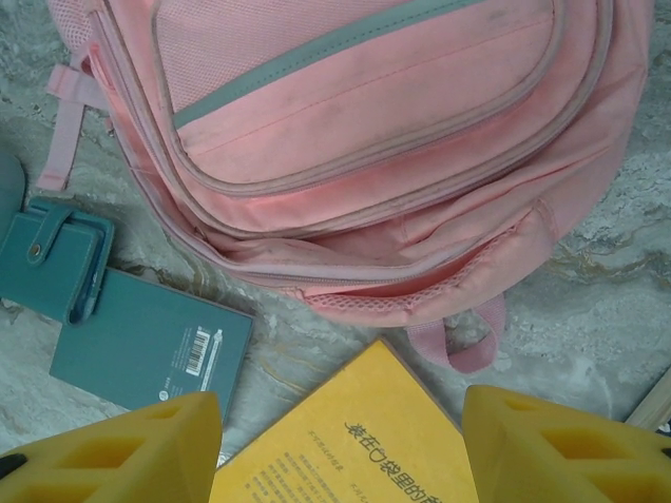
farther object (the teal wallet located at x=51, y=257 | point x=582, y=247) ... the teal wallet located at x=51, y=257
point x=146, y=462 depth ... 6.3 cm
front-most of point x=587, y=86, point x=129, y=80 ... point x=587, y=86
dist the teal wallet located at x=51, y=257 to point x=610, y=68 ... 37.5 cm
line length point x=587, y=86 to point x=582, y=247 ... 9.6 cm
